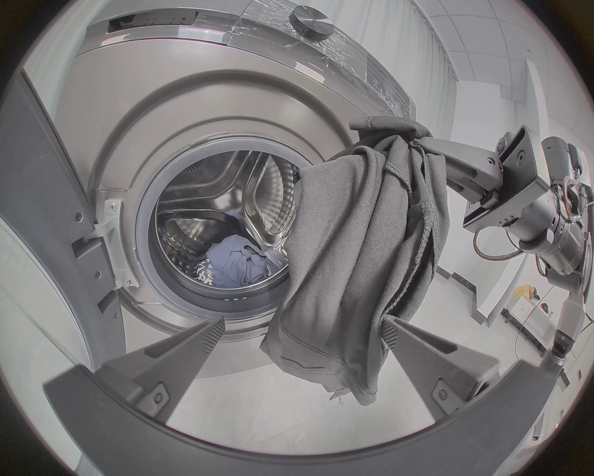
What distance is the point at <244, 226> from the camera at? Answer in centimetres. 52.0 centimetres
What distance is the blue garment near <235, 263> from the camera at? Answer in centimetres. 39.0 centimetres
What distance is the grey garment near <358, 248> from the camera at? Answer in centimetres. 10.4 centimetres
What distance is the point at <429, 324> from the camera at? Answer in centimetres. 80.7 centimetres
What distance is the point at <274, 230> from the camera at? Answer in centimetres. 59.7 centimetres
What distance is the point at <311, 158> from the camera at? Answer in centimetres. 21.4 centimetres
